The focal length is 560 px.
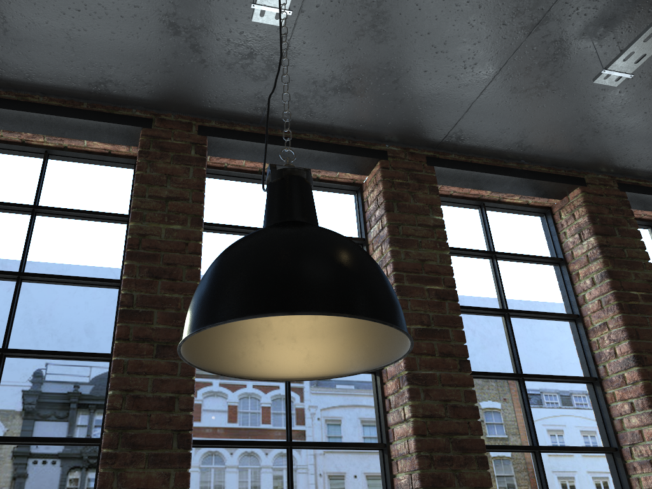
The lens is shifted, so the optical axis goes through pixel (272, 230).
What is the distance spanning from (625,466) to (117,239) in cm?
268

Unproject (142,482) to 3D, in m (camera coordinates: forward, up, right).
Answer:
(1.96, -0.88, -0.45)

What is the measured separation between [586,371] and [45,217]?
2.85 m

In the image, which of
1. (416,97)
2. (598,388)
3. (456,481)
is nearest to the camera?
(456,481)

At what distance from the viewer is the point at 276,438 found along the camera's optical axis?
242 centimetres

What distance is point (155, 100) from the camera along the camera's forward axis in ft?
8.76

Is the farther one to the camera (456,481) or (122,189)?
(122,189)

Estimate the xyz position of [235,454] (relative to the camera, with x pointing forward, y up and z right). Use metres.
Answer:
(2.35, -0.94, -0.15)

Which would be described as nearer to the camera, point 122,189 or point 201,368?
point 201,368

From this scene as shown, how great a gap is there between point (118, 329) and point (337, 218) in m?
1.35

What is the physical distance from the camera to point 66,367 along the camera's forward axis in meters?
2.36

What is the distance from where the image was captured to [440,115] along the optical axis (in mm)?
2799

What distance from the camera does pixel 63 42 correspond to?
7.71 feet

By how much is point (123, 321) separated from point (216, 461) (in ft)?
2.32

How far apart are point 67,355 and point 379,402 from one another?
1.40 m

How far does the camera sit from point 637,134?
9.71ft

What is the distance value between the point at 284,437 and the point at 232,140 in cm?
140

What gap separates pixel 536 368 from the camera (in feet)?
9.48

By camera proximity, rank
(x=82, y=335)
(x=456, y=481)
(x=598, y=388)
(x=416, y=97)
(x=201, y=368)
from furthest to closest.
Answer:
(x=598, y=388), (x=416, y=97), (x=82, y=335), (x=456, y=481), (x=201, y=368)

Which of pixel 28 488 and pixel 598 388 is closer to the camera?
pixel 28 488

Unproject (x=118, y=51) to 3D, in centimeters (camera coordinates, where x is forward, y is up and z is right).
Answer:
(240, 76, -66)

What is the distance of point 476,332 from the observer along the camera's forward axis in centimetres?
291

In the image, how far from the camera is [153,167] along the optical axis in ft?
8.44
